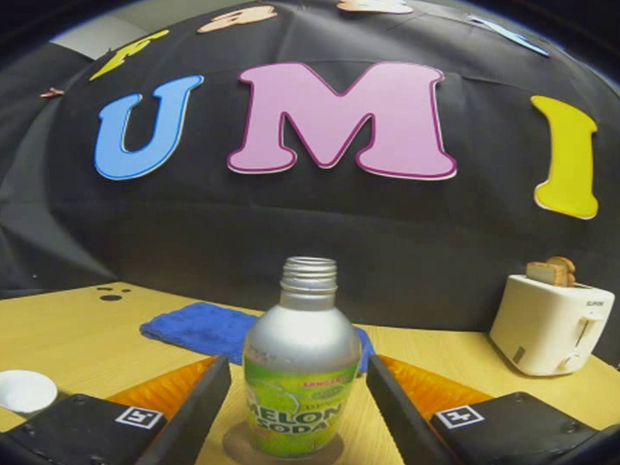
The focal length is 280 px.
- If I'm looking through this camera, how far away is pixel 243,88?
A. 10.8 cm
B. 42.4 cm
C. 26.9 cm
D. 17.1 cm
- B
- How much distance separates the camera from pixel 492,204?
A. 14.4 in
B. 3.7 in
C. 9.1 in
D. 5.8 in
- A
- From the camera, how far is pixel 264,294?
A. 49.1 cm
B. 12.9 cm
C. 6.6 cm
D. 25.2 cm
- A
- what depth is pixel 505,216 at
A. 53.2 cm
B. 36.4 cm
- B
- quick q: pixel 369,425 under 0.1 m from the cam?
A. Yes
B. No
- B
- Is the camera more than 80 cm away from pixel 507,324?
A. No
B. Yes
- A
